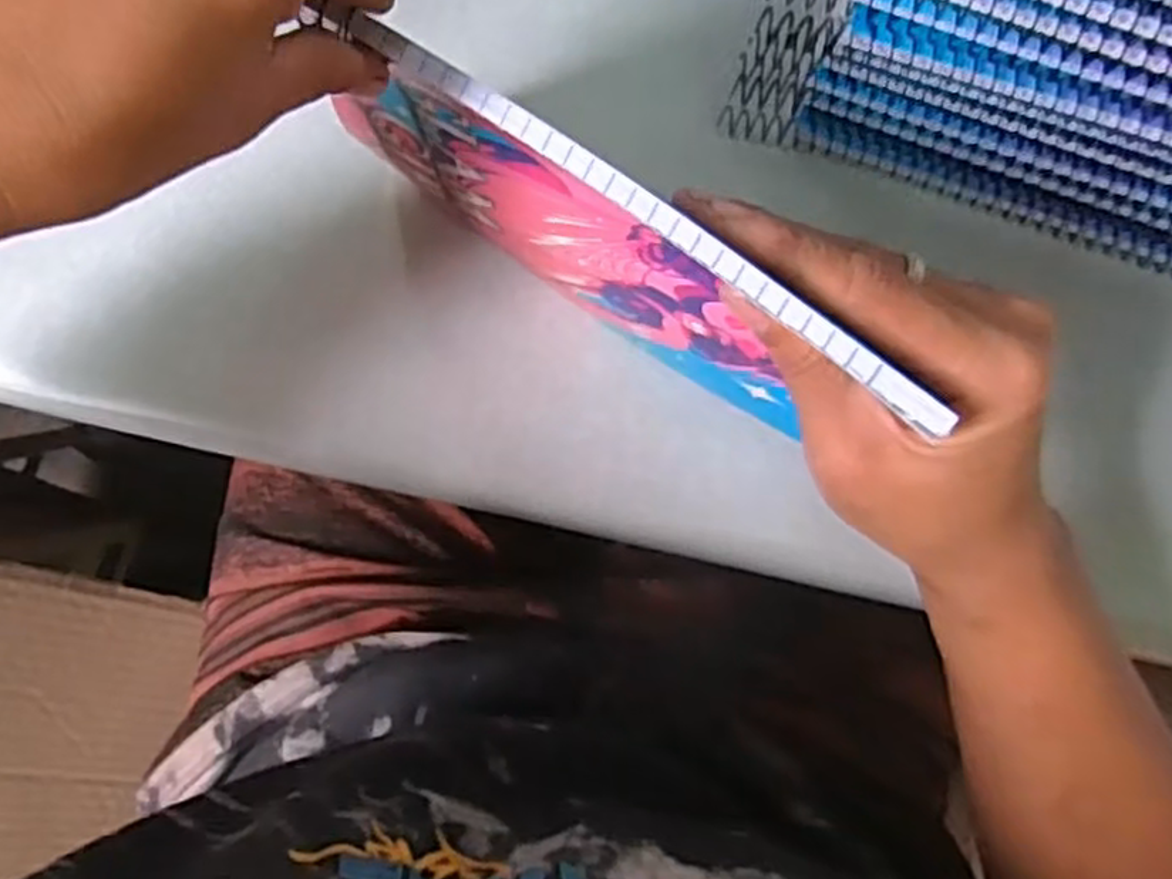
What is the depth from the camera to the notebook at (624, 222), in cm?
30.2
